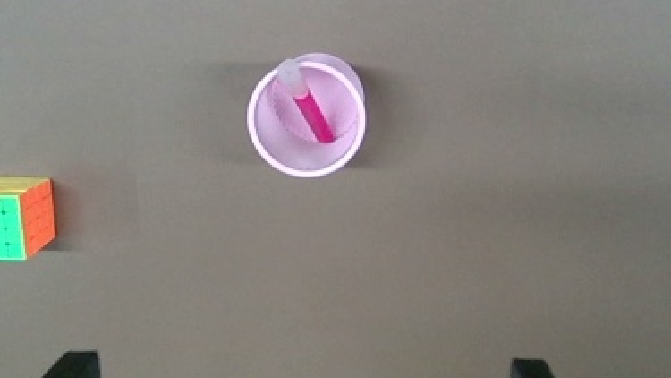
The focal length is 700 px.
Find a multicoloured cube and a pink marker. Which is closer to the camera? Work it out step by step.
Multicoloured cube: pixel (4, 212), depth ≈ 59.5 cm
Pink marker: pixel (290, 72), depth ≈ 50.8 cm
Compare the depths: 50.8 < 59.5
Answer: pink marker
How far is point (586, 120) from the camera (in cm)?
61.1
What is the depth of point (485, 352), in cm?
66.2
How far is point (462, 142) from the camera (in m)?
0.620
